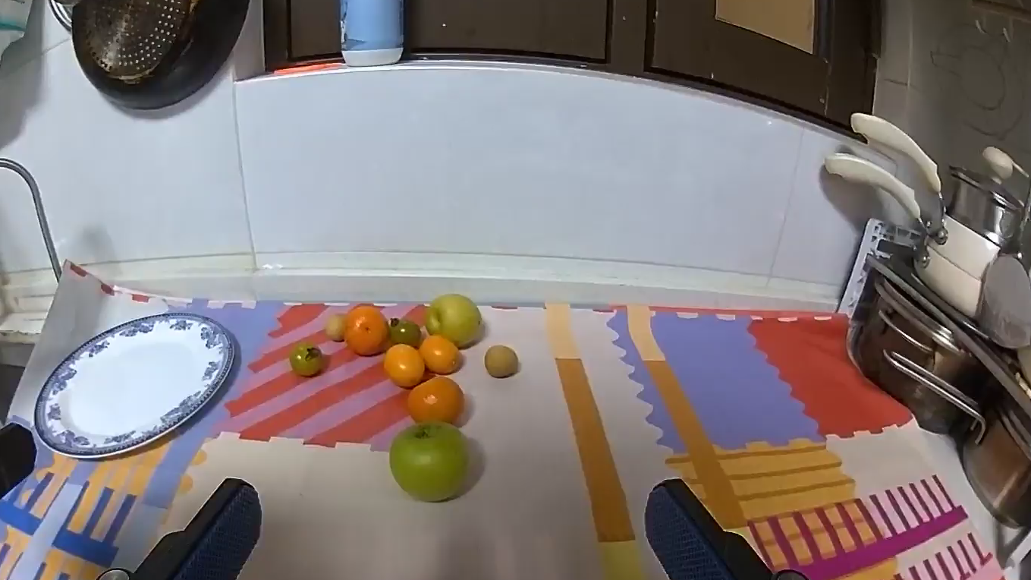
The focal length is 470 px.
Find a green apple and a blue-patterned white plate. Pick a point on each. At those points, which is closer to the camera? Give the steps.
Green apple: pixel (428, 455), depth: about 26.5 cm
Blue-patterned white plate: pixel (133, 383), depth: about 36.5 cm
Comparison: 26.5 < 36.5
Closer to the camera: green apple
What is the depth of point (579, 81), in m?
0.360
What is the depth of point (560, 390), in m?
0.377
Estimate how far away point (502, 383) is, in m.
0.384
